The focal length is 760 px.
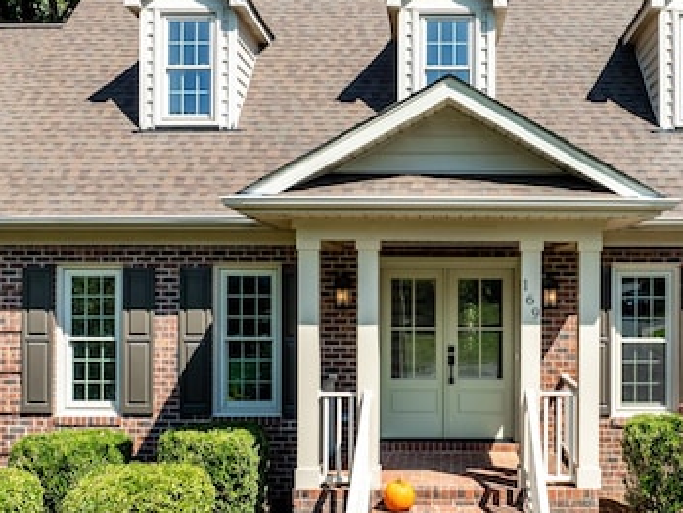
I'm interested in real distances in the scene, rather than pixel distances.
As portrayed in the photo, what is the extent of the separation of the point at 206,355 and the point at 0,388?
2681mm

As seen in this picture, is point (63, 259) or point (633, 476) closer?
point (633, 476)

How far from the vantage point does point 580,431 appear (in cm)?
787

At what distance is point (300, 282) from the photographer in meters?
8.38

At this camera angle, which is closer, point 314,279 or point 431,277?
point 314,279

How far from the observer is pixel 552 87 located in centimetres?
1123

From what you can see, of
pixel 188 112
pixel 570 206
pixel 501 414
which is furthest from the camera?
pixel 188 112

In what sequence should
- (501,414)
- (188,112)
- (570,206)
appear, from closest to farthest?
1. (570,206)
2. (501,414)
3. (188,112)

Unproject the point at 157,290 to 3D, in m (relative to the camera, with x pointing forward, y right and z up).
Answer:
(10.31, -2.35, -0.46)

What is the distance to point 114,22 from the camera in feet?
44.3

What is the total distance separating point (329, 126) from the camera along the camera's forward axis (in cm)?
1107

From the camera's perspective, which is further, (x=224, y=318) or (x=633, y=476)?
(x=224, y=318)

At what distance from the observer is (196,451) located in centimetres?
846

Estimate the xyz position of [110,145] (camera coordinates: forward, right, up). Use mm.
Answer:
(11222, -3146, 1512)

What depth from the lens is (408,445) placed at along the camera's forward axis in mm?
9669

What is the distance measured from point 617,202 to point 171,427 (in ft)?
20.6

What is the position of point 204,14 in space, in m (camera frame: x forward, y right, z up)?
(11.42, -1.90, 3.42)

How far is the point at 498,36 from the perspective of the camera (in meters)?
10.9

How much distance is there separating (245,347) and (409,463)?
9.00 feet

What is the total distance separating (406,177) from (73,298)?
4.94 metres

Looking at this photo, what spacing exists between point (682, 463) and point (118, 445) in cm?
663

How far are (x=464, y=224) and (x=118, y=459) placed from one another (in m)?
4.94

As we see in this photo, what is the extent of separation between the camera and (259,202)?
315 inches
